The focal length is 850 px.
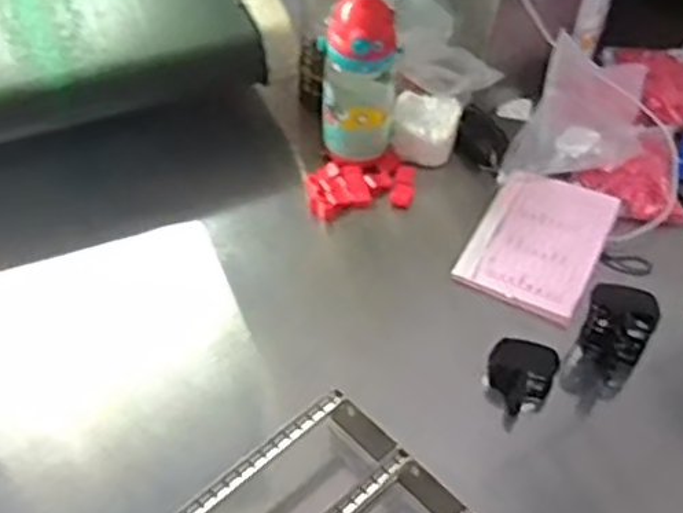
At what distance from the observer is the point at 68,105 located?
898 millimetres

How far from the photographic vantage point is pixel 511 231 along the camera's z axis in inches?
35.80

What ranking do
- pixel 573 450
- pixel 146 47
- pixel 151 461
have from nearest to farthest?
1. pixel 151 461
2. pixel 146 47
3. pixel 573 450

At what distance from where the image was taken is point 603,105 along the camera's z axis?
3.191ft

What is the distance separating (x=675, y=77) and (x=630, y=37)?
0.251m

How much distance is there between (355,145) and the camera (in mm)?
967

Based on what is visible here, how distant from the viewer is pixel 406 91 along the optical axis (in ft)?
3.263

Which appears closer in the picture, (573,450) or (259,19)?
(259,19)

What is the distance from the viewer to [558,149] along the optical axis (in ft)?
3.199

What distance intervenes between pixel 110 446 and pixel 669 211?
0.637 meters

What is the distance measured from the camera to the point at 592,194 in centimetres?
93.5

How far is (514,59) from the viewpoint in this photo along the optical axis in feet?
3.456

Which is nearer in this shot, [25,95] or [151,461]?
[151,461]

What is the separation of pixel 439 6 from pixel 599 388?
1.577 feet

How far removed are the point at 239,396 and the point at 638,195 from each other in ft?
1.603

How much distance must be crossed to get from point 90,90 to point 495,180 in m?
0.458

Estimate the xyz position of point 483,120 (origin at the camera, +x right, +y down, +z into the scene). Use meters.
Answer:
(0.167, -0.160, 0.996)

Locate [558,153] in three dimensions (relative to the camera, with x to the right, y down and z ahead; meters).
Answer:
(0.249, -0.118, 0.966)

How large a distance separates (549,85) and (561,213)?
0.185 metres

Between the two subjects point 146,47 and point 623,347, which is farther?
point 146,47

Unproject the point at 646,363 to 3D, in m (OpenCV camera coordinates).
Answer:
(0.530, 0.186, 1.456)

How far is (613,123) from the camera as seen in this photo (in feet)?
3.171

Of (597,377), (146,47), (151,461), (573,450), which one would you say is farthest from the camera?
(573,450)
